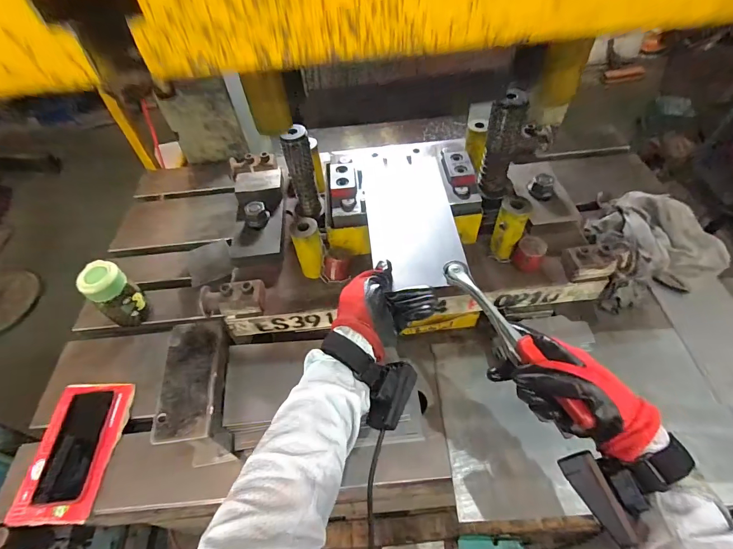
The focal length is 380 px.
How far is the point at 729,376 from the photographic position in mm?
591

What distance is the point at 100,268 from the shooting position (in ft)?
2.15

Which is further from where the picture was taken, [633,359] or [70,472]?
[633,359]

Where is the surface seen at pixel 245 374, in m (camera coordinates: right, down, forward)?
(-0.182, 0.151, 0.570)

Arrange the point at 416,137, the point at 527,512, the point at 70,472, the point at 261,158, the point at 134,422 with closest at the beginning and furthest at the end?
1. the point at 527,512
2. the point at 70,472
3. the point at 134,422
4. the point at 261,158
5. the point at 416,137

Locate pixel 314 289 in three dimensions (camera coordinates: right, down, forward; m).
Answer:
(-0.082, 0.023, 0.592)

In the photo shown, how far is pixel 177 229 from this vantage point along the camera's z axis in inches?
34.70

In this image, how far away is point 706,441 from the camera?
1.818ft

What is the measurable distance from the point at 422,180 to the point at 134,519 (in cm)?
70.7

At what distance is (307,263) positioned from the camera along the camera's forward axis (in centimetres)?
56.5

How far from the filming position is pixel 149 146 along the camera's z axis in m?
1.15

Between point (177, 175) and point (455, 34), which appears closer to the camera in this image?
point (455, 34)

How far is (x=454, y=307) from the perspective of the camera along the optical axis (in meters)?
0.58

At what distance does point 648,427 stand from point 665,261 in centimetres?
49.7

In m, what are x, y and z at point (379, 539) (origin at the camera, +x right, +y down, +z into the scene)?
(0.039, 0.798, 1.138)

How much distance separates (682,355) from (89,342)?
1.09 m

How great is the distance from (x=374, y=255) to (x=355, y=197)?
11.6cm

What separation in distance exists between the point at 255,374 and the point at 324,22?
0.52 meters

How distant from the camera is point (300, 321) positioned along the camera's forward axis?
577 millimetres

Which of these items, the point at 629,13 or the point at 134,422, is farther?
the point at 134,422

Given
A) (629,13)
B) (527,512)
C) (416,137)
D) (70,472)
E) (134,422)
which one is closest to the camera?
(629,13)

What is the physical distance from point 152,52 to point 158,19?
14mm

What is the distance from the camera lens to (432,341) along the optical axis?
64.7cm
